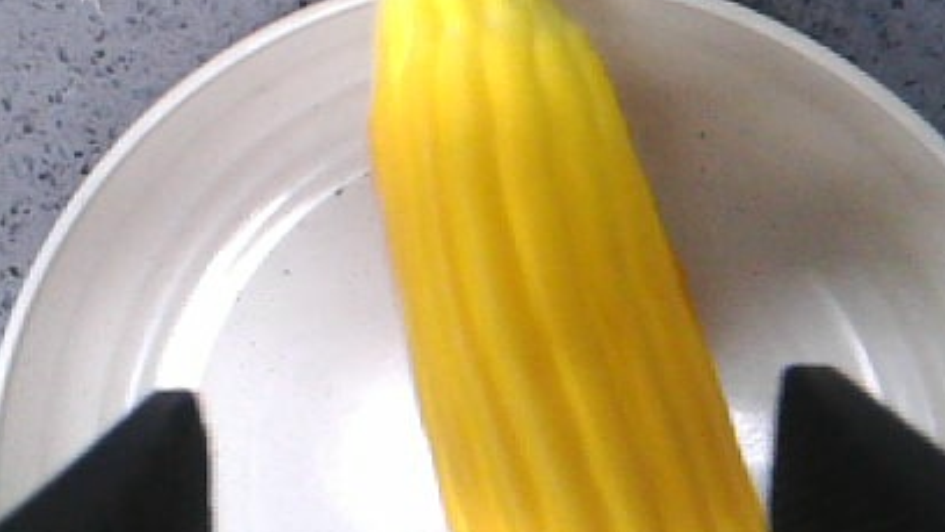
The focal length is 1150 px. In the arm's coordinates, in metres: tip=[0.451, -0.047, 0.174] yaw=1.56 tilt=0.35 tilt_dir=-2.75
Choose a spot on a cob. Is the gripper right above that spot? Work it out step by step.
Cob: at (600, 498)
Spot straight below the gripper: (514, 390)
Offset right in the image ≈ 0.011 m
Offset up in the image ≈ -0.011 m
Image right, in the arm's axes = (cos(yaw), sin(yaw)) = (cos(1.56), sin(1.56)) = (0.011, 1.000)
Image up, in the arm's axes = (-sin(yaw), cos(yaw)) = (-1.000, 0.011)
Move = offset right × image right + offset up × image up = 0.011 × (0.011, 1.000) + (-0.011) × (-1.000, 0.011) = (0.011, 0.011) m
Goal = tip + move = (0.451, -0.047) + (0.011, 0.011) = (0.462, -0.036) m
Length of the move = √(0.011² + 0.011²) = 0.016 m
Lined up (within 0.02 m)? 0.016 < 0.02, so yes
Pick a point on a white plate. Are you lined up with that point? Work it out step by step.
White plate: at (214, 266)
Spot straight below the gripper: (514, 390)
Offset right in the image ≈ -0.065 m
Offset up in the image ≈ 0.003 m
Image right, in the arm's axes = (cos(yaw), sin(yaw)) = (cos(1.56), sin(1.56)) = (0.011, 1.000)
Image up, in the arm's axes = (-sin(yaw), cos(yaw)) = (-1.000, 0.011)
Move = offset right × image right + offset up × image up = -0.065 × (0.011, 1.000) + 0.003 × (-1.000, 0.011) = (-0.004, -0.065) m
Goal = tip + move = (0.451, -0.047) + (-0.004, -0.065) = (0.447, -0.112) m
Length of the move = √((-0.004)² + (-0.065)²) = 0.065 m
Lined up (within 0.02 m)? 0.065 ≥ 0.02, so no
